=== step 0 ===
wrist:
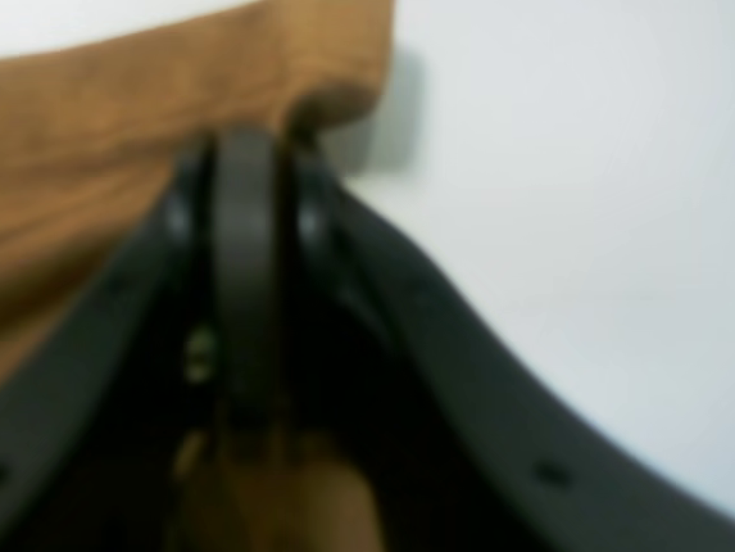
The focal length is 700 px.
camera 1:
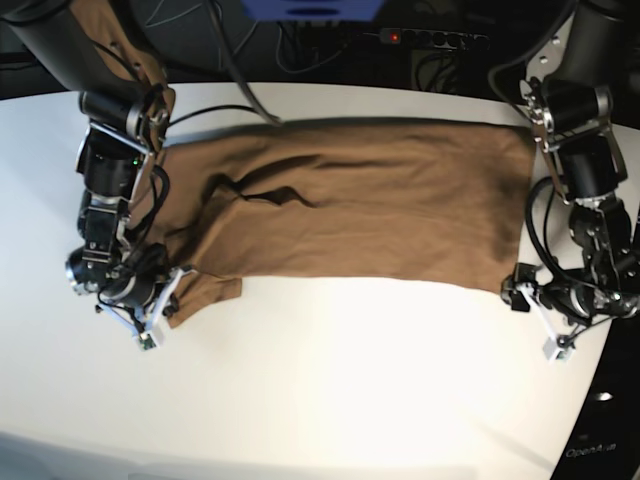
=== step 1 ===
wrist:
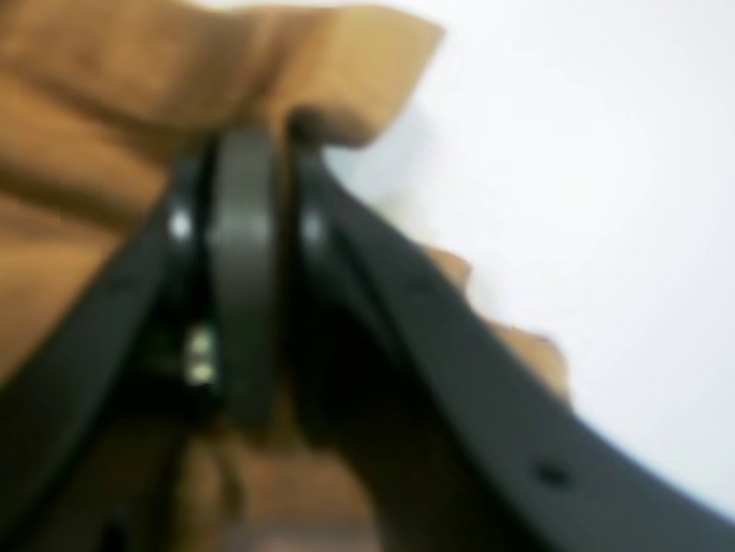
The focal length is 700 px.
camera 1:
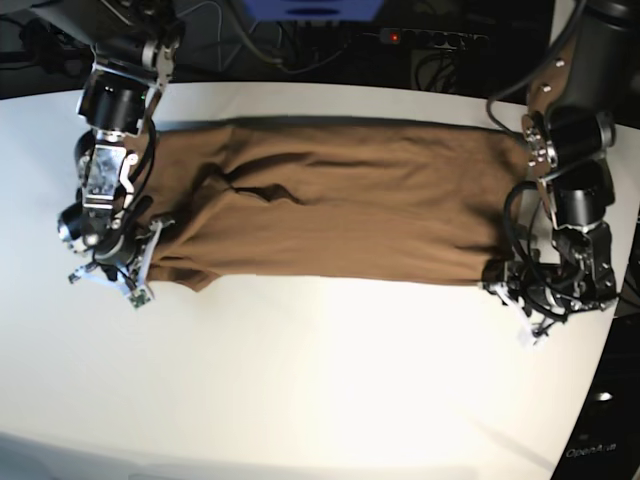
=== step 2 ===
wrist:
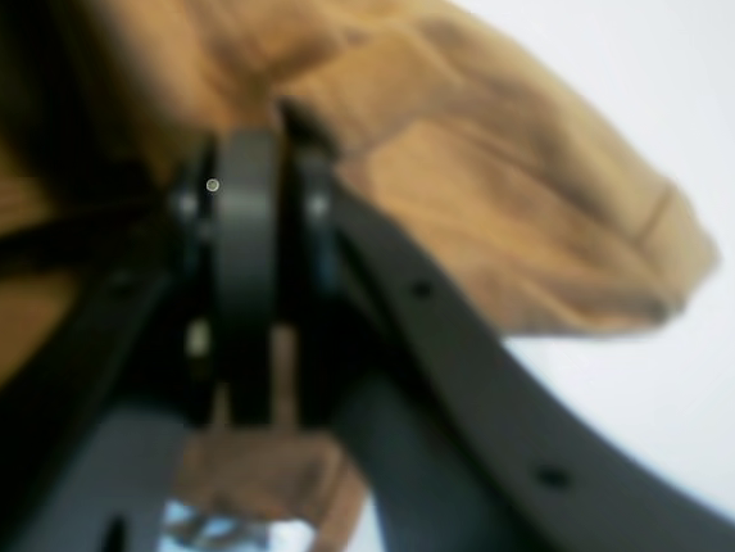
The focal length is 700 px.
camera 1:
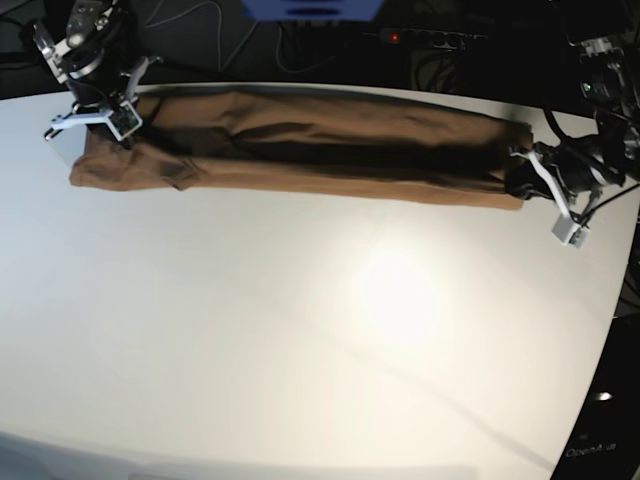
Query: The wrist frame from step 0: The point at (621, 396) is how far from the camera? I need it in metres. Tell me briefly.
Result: About 0.150 m.
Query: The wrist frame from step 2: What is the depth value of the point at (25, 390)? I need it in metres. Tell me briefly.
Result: 0.064 m or so.
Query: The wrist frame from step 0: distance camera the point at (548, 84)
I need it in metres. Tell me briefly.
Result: 0.144 m, roughly.
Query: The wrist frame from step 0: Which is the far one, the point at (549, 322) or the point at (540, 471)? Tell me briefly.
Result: The point at (549, 322) sits farther back.
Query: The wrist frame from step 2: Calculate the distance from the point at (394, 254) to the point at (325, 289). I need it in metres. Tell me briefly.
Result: roughly 0.010 m
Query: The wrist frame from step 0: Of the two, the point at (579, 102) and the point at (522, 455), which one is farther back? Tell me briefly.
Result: Farther: the point at (579, 102)
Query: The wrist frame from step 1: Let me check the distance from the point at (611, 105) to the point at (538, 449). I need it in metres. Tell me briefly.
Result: Looks like 0.116 m.
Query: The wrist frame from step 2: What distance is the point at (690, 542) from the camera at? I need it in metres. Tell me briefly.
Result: 0.055 m from the camera.
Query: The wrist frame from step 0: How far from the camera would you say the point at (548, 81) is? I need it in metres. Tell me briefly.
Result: Depth: 0.144 m.
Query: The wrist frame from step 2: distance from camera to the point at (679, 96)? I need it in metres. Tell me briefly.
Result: That's 0.275 m.
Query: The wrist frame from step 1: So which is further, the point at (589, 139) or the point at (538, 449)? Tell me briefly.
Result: I'd go with the point at (589, 139).
